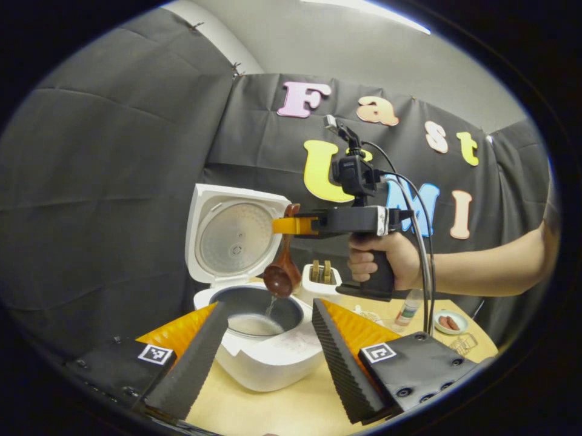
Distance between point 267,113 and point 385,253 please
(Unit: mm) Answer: It comes to 1045 mm.
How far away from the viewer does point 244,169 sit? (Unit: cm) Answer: The depth is 93.4 cm.
